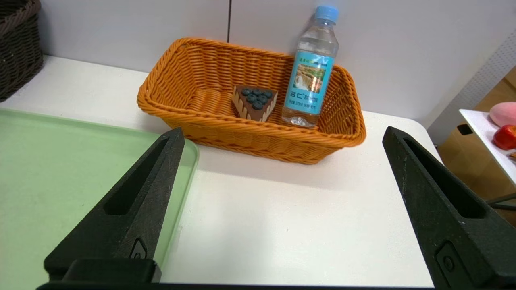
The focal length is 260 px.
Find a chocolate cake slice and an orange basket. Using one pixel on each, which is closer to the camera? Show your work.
Chocolate cake slice: at (255, 99), depth ≈ 38.9 cm
Orange basket: at (185, 94), depth ≈ 43.0 cm
Compare the depths: 38.9 < 43.0
Closer to the camera: chocolate cake slice
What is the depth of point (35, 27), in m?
0.42
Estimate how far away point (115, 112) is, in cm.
41.5
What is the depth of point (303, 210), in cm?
34.2
